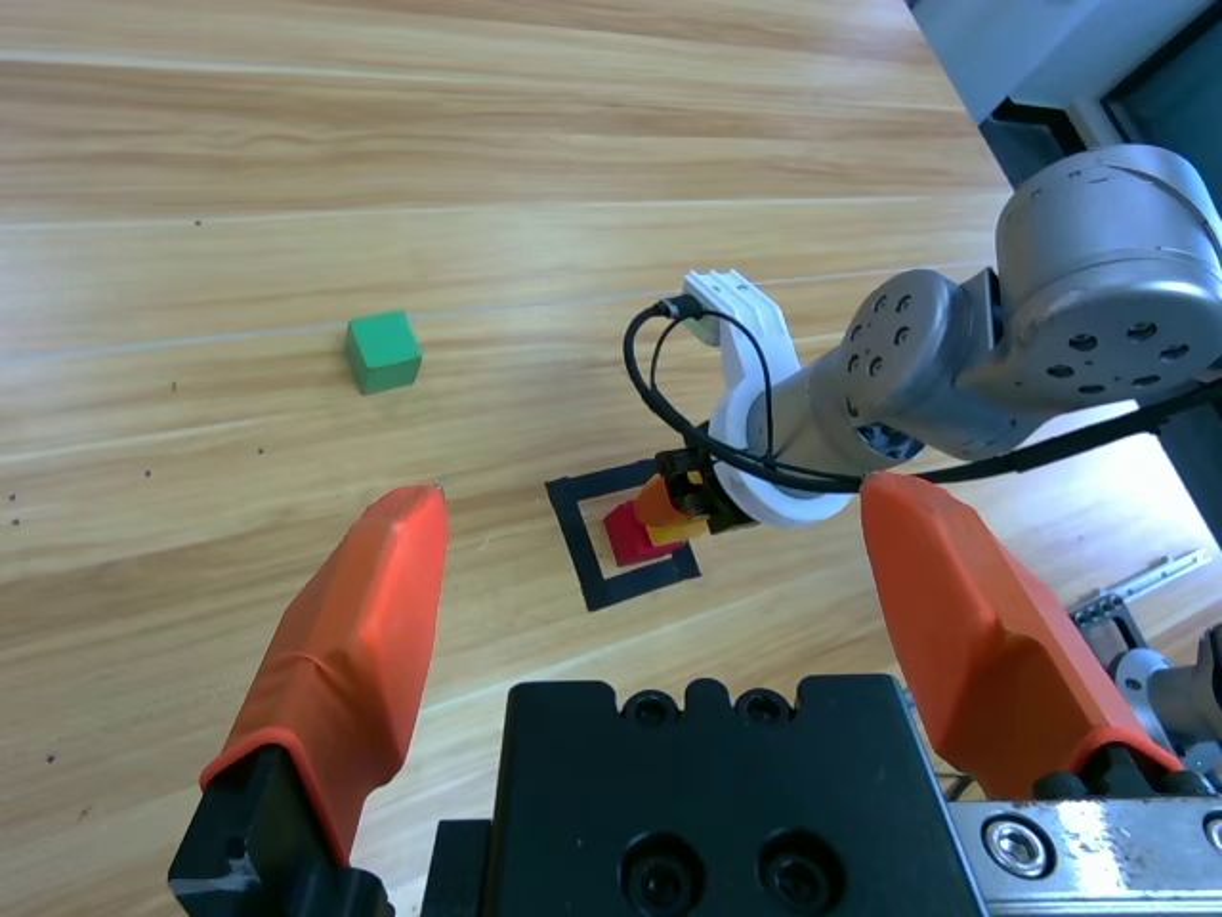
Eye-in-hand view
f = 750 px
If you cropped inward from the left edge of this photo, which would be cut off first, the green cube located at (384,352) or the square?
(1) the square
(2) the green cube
(2)

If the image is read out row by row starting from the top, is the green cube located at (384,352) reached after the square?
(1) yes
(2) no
(2)

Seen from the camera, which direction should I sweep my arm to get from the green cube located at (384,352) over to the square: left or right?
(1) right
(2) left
(1)

